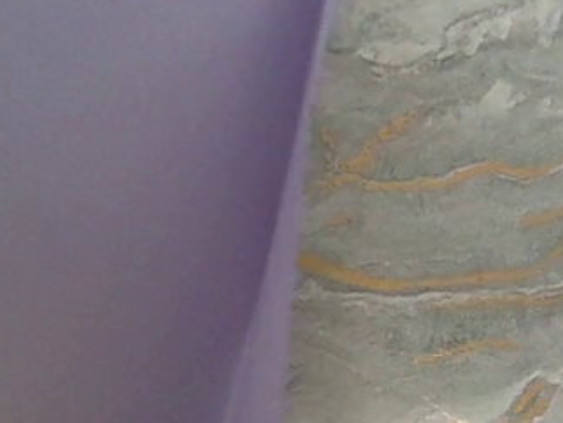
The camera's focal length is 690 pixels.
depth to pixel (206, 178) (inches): 4.2
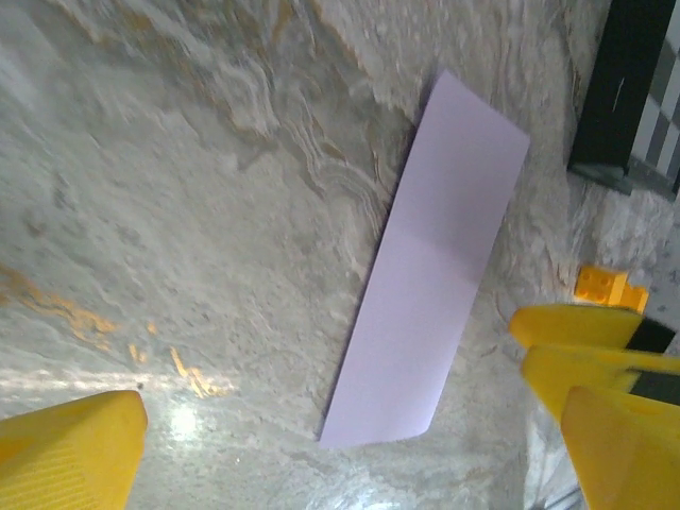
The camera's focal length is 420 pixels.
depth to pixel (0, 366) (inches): 4.5
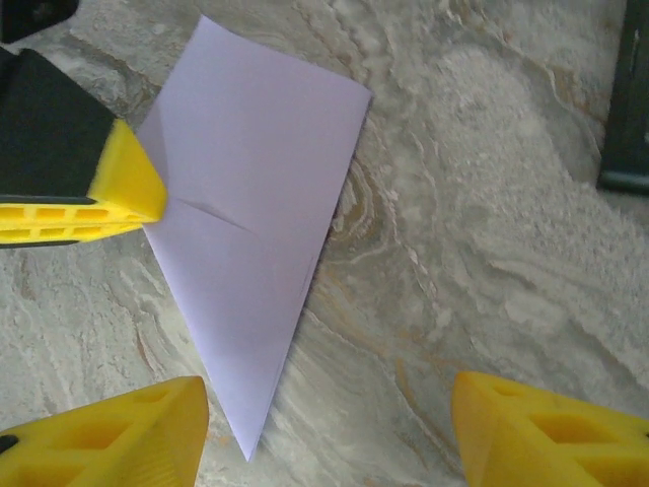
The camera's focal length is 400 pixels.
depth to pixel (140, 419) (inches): 2.8
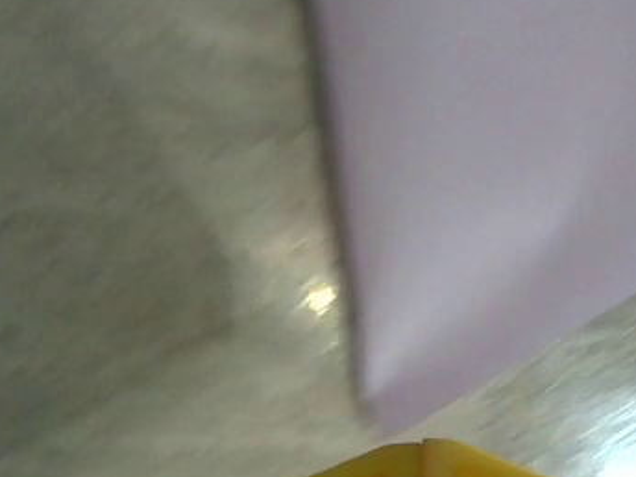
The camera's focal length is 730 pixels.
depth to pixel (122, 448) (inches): 4.0
